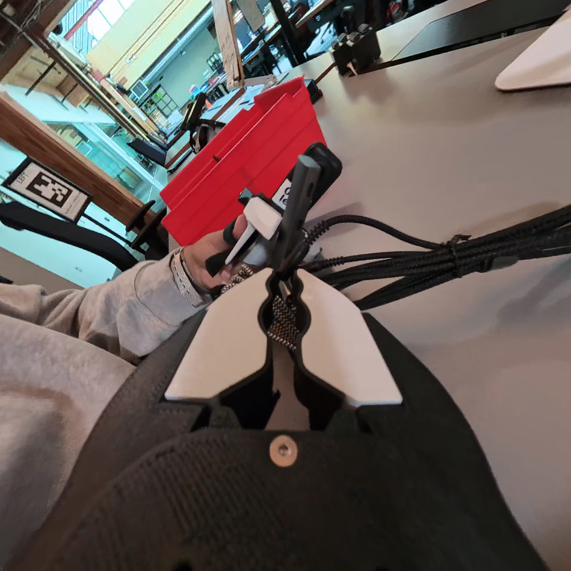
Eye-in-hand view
real distance the spot at (351, 279) to the spot at (86, 338) (centimetres):
36.8
distance from the spot at (189, 153) to the spot at (368, 45) (centimetres):
117.4
the spot at (189, 153) or the spot at (192, 246) farther away:
spot at (189, 153)
farther item, the spot at (351, 279) vs the spot at (328, 167):
spot at (328, 167)
the spot at (192, 246) / the spot at (328, 167) distance (centimetres):
17.4
depth of the spot at (553, 443) (centimetres):
10.5
